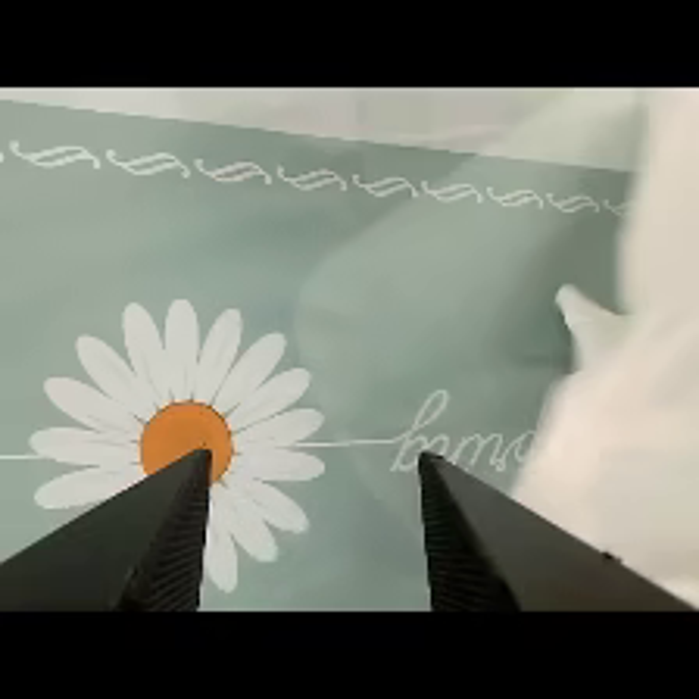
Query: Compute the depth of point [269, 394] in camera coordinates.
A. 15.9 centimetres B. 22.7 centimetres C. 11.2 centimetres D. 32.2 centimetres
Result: D
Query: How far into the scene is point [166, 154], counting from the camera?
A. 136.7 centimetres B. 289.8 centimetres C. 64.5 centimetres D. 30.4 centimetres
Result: D
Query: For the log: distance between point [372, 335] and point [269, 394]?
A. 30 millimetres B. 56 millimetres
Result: B
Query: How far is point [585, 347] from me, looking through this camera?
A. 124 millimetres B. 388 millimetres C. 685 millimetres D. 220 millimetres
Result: B
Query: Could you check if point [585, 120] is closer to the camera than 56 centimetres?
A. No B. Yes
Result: B
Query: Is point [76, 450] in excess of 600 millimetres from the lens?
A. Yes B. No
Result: B
